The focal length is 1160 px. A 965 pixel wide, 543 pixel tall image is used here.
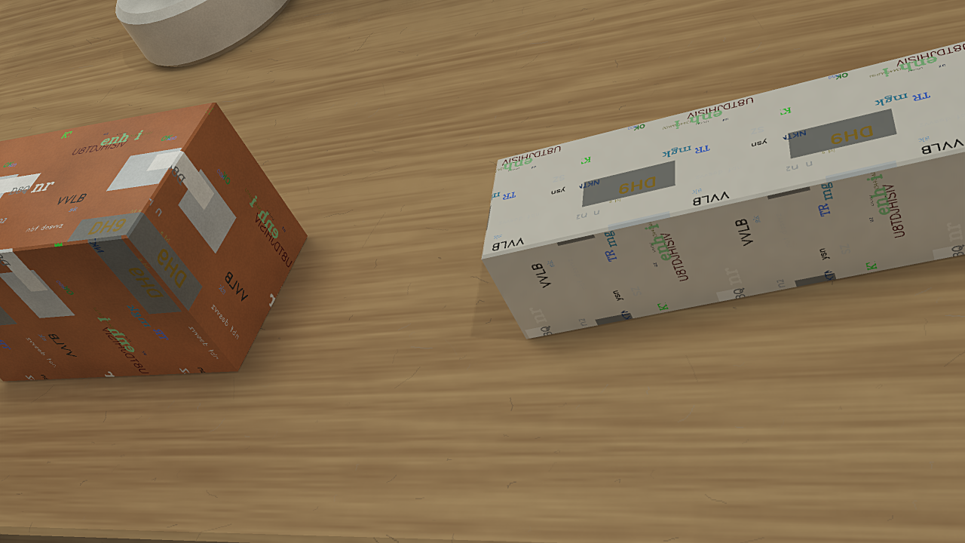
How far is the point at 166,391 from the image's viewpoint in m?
0.425

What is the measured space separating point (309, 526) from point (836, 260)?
0.173 metres

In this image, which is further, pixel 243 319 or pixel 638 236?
pixel 243 319

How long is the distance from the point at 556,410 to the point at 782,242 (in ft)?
0.266

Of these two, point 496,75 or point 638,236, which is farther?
point 496,75

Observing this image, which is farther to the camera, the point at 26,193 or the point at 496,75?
the point at 496,75

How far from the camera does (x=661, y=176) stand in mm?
338

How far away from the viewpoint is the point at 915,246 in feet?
1.057

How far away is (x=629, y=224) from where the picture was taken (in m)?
0.329

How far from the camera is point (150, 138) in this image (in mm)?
414

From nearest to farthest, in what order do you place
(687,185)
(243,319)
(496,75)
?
(687,185)
(243,319)
(496,75)

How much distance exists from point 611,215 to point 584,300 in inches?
1.24

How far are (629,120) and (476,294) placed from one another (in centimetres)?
9.1

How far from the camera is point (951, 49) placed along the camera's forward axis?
326 mm

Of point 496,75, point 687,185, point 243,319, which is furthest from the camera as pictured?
point 496,75

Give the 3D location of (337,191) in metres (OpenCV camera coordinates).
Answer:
(-0.059, -0.033, 0.474)

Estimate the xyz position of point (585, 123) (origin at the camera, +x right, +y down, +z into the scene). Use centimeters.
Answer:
(3.9, -5.6, 43.8)

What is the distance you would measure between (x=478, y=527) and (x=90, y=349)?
18.6 cm

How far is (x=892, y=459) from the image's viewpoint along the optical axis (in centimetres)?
28.8

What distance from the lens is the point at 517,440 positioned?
34.1 cm

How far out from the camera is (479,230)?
1.371ft

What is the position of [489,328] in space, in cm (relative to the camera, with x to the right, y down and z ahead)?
(0.2, 1.9, 38.0)

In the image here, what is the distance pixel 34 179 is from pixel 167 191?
0.071 meters
